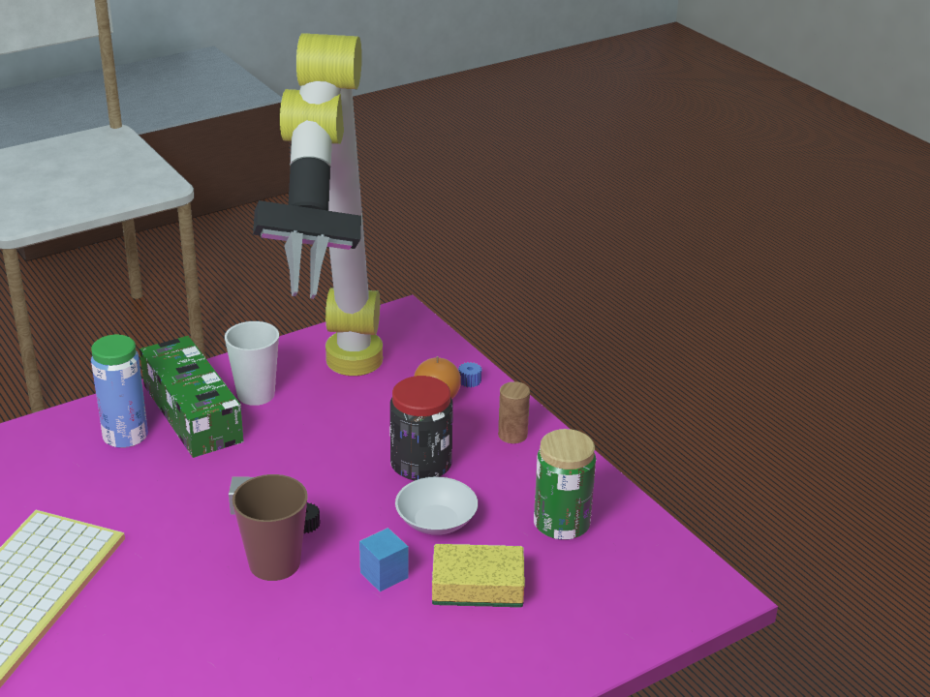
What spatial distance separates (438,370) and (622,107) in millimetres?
2727

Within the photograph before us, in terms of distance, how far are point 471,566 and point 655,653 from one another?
0.795 ft

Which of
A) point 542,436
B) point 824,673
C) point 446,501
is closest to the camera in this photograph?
point 446,501

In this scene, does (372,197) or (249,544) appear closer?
(249,544)

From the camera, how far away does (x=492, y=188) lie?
13.451 feet

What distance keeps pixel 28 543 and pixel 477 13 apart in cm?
330.8

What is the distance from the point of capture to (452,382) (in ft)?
6.724

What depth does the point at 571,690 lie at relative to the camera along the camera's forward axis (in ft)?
5.312

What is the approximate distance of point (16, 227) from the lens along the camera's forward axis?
9.518ft

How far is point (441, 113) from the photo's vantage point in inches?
178.27

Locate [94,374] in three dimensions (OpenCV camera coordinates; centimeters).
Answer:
(-49.8, 3.4, 192.0)

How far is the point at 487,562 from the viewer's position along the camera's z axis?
1740 millimetres

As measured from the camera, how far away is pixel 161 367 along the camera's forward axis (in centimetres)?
202.9

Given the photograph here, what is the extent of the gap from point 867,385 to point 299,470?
1.781 metres

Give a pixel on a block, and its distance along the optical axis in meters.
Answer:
(384, 560), 1.724 meters

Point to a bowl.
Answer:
(436,504)

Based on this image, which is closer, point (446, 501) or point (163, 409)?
point (446, 501)

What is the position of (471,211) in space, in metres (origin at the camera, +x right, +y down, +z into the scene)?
(0.018, -0.382, 3.978)

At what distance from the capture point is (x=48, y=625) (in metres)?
1.678
